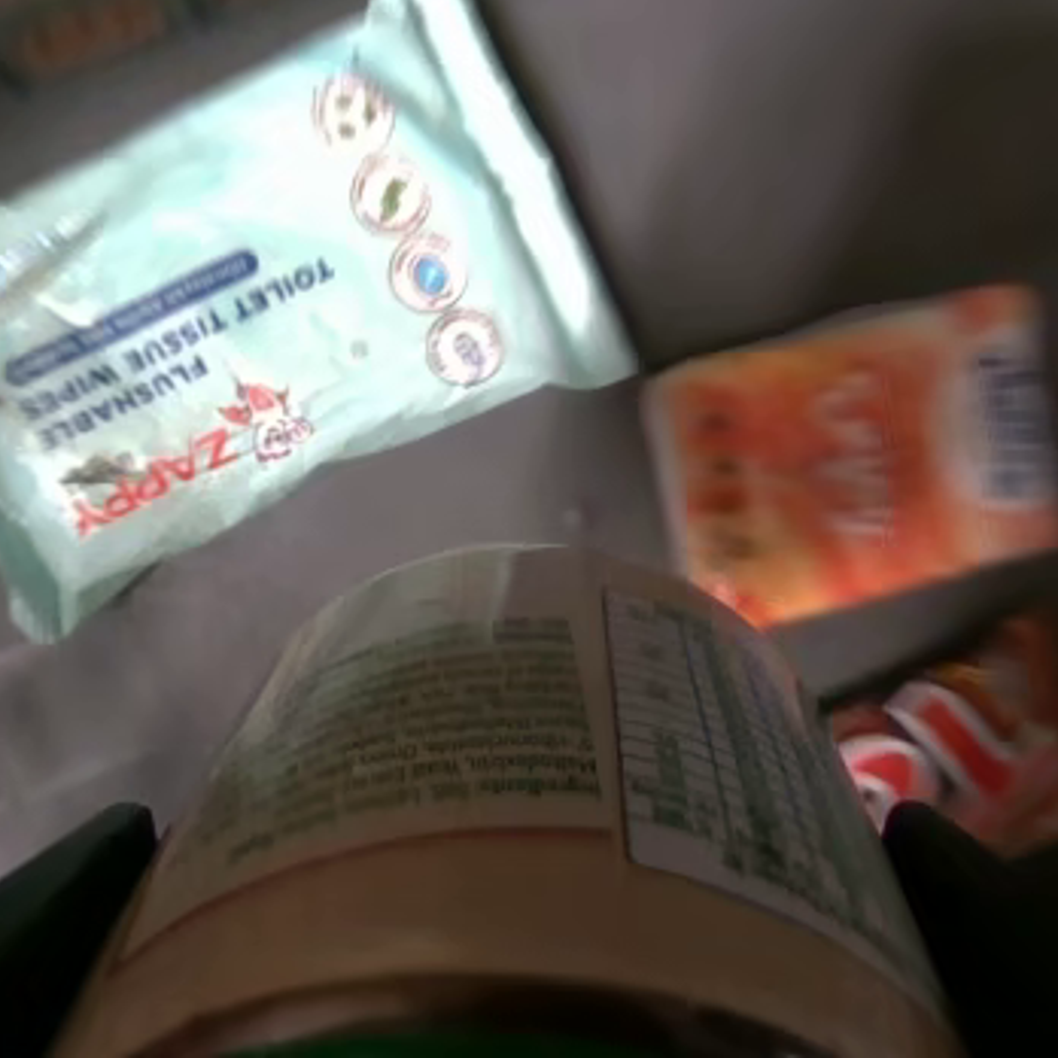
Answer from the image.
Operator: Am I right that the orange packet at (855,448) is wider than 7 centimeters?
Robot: No
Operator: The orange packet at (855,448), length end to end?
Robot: 7.8 centimeters
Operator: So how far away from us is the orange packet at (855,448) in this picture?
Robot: 18.6 centimeters
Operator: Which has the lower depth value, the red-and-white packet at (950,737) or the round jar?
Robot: The round jar
